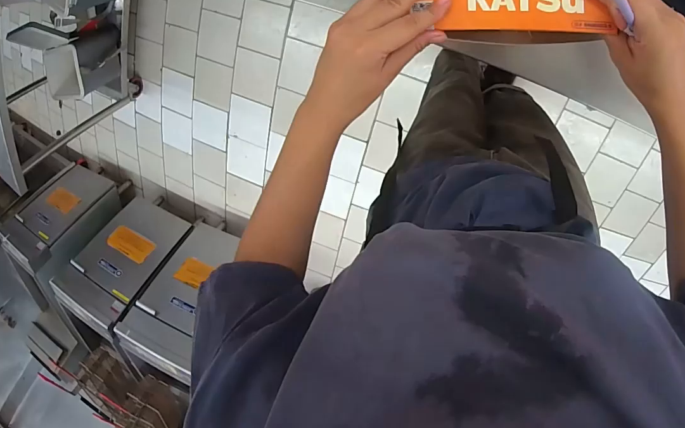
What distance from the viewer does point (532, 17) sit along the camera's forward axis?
0.235m

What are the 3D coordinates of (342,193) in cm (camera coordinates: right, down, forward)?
(0.0, -8.8, 168.8)

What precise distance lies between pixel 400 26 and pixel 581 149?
49.08 inches

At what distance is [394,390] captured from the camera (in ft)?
0.666

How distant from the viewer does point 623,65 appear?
0.220 m

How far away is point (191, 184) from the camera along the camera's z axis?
1.963 meters

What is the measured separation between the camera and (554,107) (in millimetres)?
1173

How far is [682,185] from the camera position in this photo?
23.9 centimetres

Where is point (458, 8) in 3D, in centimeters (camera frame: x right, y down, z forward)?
(8.3, -15.6, 25.7)

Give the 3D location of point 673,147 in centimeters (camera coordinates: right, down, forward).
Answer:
(26.5, -4.6, 23.0)

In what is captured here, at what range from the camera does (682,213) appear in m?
0.247

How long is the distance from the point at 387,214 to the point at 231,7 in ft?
3.870

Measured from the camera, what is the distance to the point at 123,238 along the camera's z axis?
169.9 centimetres

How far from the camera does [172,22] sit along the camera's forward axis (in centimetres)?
141.8

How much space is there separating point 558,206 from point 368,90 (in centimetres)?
26.8
